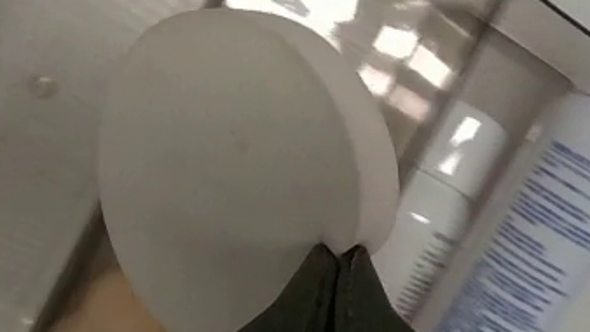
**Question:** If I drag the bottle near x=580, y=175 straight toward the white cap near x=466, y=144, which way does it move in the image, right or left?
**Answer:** Left

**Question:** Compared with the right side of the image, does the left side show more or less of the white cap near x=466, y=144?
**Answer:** Less

